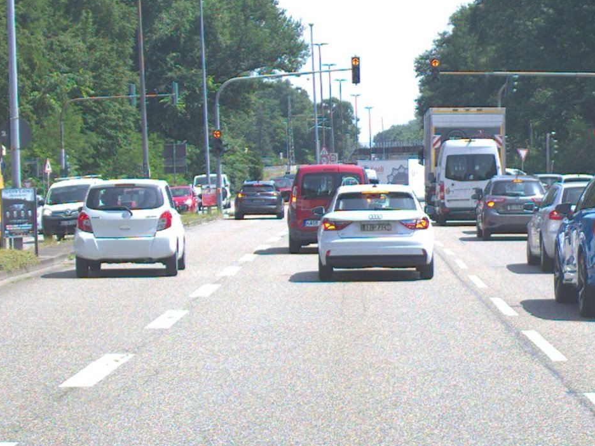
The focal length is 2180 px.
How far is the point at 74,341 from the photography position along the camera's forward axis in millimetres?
19954

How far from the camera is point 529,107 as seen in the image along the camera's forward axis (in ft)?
244

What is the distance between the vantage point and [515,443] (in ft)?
40.5

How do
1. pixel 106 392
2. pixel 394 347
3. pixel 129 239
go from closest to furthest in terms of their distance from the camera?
pixel 106 392 → pixel 394 347 → pixel 129 239

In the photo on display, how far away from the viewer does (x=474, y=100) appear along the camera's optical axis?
74.4 metres

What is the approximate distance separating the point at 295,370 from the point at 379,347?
7.07 ft

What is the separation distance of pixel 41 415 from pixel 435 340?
6.42 meters

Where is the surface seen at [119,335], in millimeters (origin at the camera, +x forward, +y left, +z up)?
(20778, 1698, -1067)

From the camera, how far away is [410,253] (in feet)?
104

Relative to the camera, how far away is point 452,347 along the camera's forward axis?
19.0 metres

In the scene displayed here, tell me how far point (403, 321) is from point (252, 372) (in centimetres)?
574

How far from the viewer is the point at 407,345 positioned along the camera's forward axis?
63.6ft

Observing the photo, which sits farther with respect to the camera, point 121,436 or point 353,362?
point 353,362

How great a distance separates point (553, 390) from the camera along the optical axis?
15.3 metres

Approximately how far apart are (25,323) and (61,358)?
451cm

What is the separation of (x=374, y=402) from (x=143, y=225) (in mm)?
19110

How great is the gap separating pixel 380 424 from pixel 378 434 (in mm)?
512

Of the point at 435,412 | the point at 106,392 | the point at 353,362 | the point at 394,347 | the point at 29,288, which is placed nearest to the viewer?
the point at 435,412

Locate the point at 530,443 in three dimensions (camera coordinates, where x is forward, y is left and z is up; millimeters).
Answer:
(12354, -1324, -1244)

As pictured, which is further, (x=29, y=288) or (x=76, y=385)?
(x=29, y=288)

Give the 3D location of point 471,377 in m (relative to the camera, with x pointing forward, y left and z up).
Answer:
(16.29, -1.31, -1.15)

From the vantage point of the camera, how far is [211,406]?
1441cm

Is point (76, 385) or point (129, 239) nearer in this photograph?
point (76, 385)
